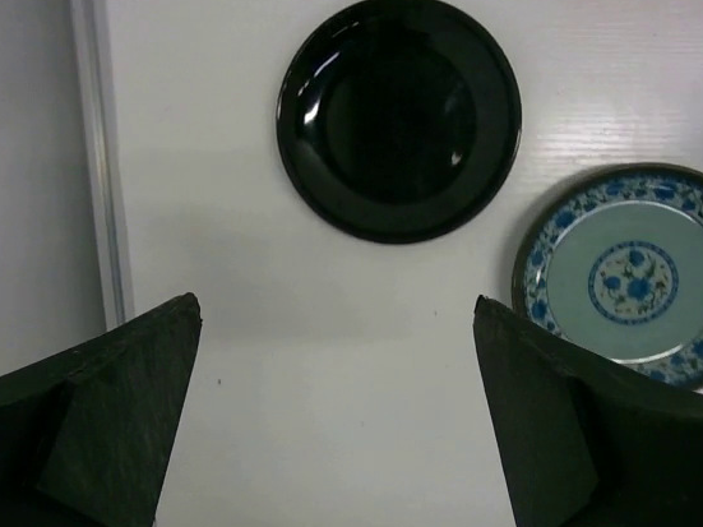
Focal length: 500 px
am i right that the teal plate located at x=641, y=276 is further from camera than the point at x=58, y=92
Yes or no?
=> No.
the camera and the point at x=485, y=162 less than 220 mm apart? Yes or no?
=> No.
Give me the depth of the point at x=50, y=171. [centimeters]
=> The camera is 38.4 cm from the point at x=50, y=171.
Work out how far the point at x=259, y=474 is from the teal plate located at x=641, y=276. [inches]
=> Estimated: 12.0 in.
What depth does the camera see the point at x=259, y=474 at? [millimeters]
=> Depth: 385 mm.
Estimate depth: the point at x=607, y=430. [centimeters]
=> 7.2 cm.
